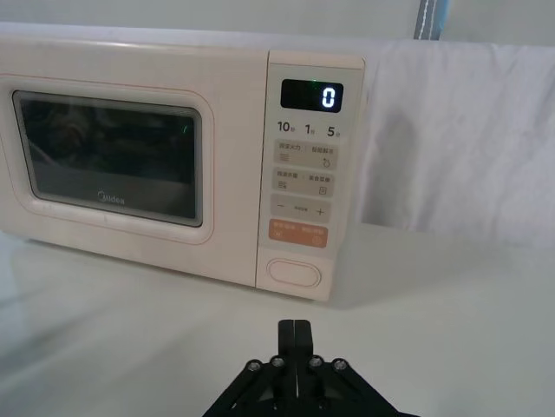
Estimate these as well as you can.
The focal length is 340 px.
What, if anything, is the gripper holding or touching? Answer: The gripper is not holding or touching anything.
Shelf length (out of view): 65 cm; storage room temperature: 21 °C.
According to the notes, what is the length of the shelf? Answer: The length of the shelf is 65 cm.
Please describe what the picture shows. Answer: A pale microwave oven with a dark window and a control panel stands on a white surface, with a black gripper in the foreground.
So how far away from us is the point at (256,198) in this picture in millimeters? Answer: 337 mm
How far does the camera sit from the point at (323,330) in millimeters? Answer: 343 mm
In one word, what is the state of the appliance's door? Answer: Shut
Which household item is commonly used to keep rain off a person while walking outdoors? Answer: An umbrella
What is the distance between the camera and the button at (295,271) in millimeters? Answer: 356 mm
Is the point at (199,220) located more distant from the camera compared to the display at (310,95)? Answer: yes
